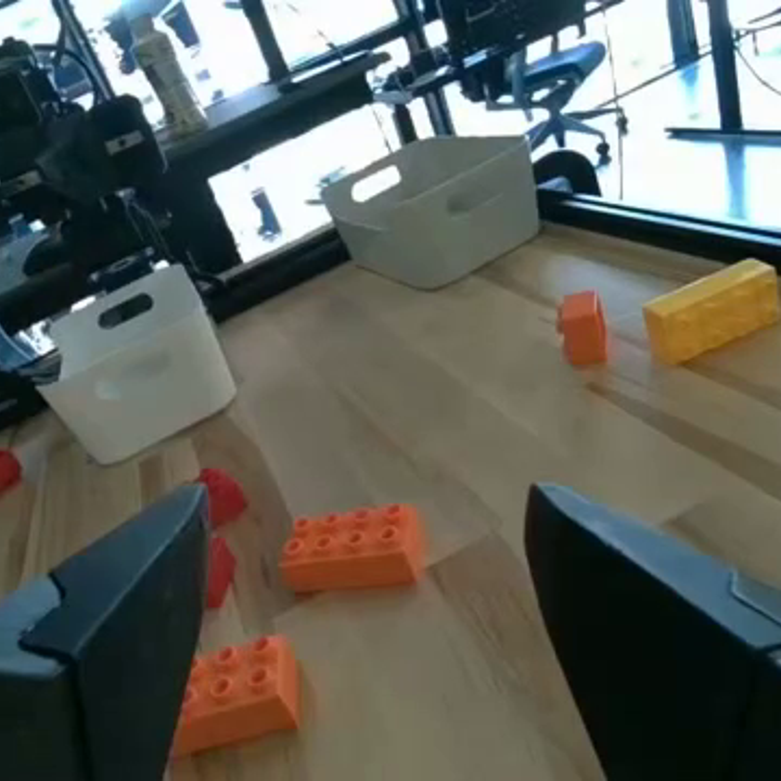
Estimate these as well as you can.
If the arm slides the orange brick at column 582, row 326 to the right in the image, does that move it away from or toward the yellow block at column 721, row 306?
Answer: Toward.
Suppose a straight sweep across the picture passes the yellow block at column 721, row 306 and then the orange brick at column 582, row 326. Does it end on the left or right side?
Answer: Left.
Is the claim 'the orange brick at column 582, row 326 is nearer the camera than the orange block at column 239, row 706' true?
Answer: No.
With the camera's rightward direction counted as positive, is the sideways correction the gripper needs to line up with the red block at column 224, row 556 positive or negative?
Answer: Negative.
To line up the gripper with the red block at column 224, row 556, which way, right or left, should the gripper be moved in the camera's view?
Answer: Left.
